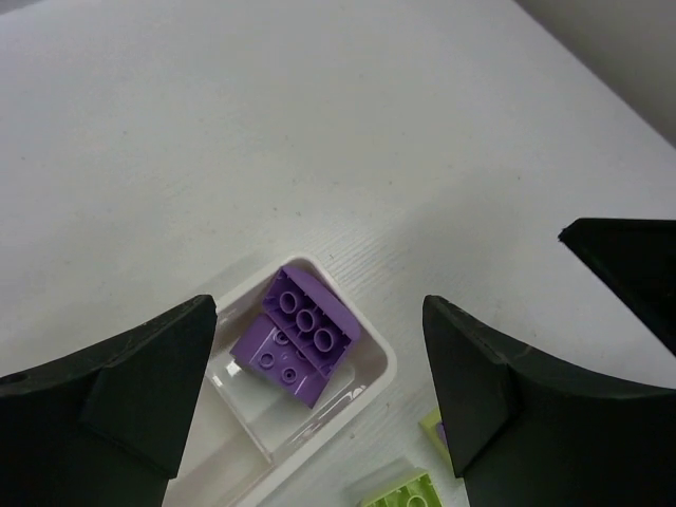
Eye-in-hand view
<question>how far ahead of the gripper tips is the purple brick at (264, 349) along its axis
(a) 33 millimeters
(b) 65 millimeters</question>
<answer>(a)</answer>
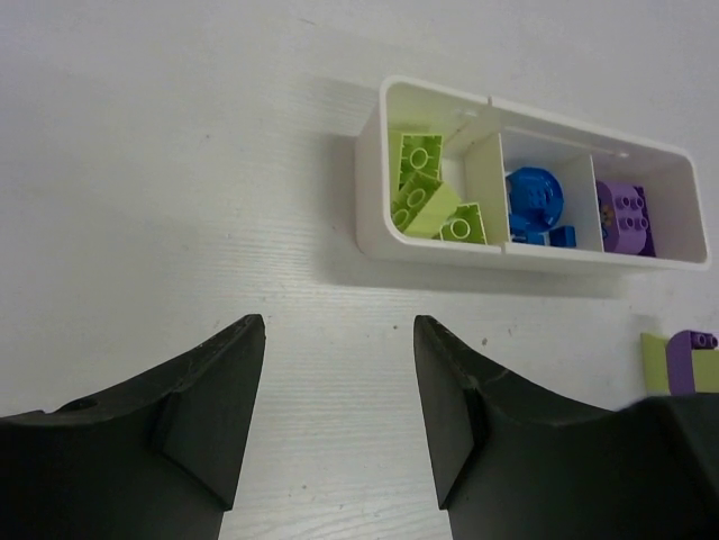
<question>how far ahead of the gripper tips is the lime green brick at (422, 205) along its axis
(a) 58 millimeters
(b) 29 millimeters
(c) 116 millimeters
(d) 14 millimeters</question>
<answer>(c)</answer>
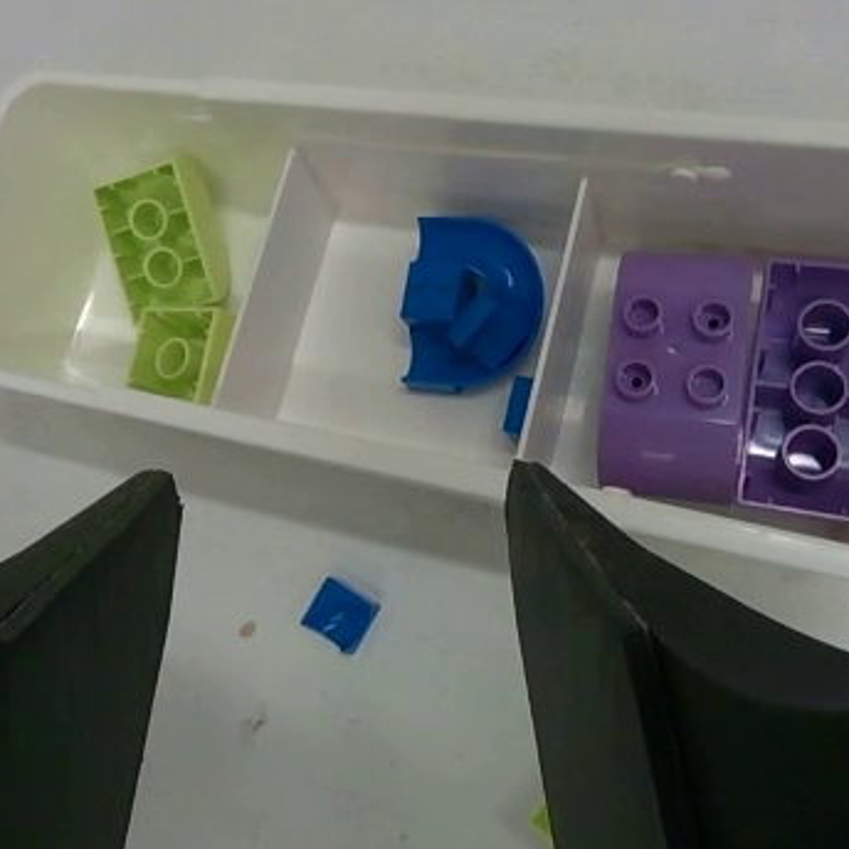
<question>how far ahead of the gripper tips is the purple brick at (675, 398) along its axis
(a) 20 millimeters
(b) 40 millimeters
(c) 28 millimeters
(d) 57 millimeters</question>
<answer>(d)</answer>
